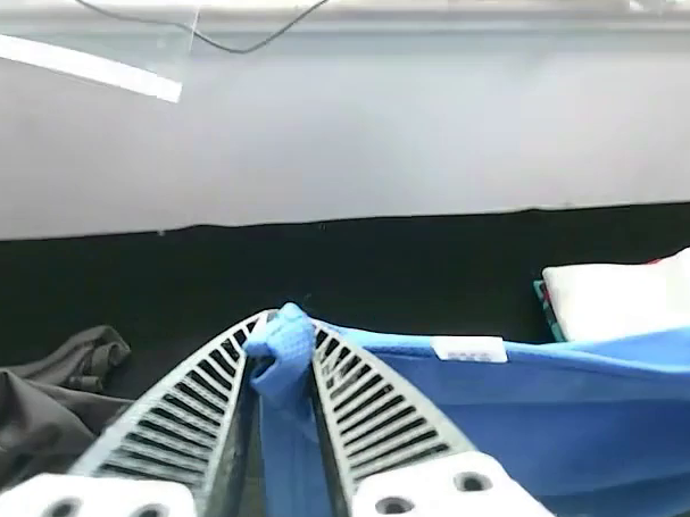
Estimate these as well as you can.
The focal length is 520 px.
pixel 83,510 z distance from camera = 2.7 inches
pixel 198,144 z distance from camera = 22.0 inches
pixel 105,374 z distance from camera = 20.9 inches
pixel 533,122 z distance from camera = 23.0 inches
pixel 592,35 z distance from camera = 20.6 inches
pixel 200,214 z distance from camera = 24.6 inches
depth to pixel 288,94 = 20.8 inches
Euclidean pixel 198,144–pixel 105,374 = 10.3 inches
